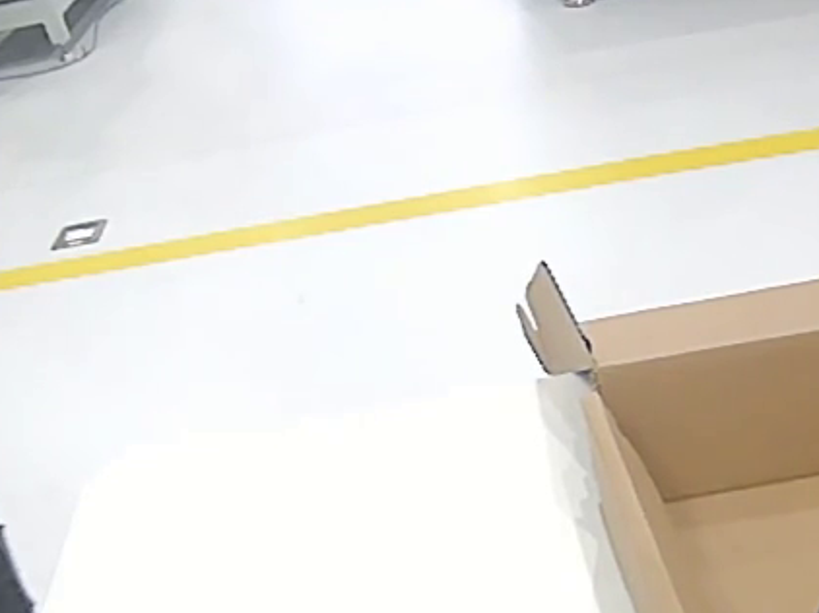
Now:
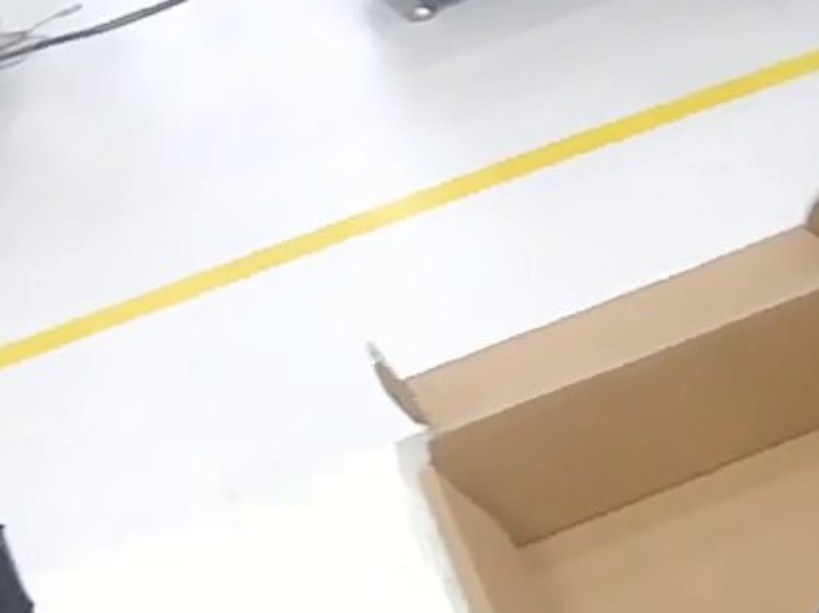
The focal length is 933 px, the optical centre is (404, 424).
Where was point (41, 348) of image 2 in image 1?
[155, 258]
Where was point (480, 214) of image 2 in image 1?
[604, 207]
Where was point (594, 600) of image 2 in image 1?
[738, 569]
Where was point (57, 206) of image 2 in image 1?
[183, 127]
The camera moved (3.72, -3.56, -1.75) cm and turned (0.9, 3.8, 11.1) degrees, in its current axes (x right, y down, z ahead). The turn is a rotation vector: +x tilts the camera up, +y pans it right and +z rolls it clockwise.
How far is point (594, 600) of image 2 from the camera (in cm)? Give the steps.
Match in image 1: (738, 569)
Lens distortion: small
Without the rotation = (738, 569) rotated by (-0.9, -3.8, -11.1) degrees = (693, 521)
Disparity in x = 693 - 594 = 99 px
Pixels from centre = 693 - 404 = 289 px
Depth = (focal length * move right - pixels from centre * move ahead) / disparity = (933 * 3.72 - 289 * (-1.75)) / 99 = (3470.76 - (-505.75)) / 99 = 3976.51 / 99 = 40.2 cm
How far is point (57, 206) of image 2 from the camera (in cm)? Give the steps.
Match in image 1: (183, 127)
Lens distortion: small
Without the rotation = (183, 127) rotated by (-0.9, -3.8, -11.1) degrees = (65, 192)
Disparity in y = 192 - 206 = -14 px
Pixels from centre = 192 - 424 = -232 px
Depth = (focal length * move down - pixels from centre * move ahead) / disparity = (933 * (-3.56) - (-232) * (-1.75)) / (-14) = (-3321.48 - 406) / (-14) = -3727.48 / (-14) = 266.2 cm
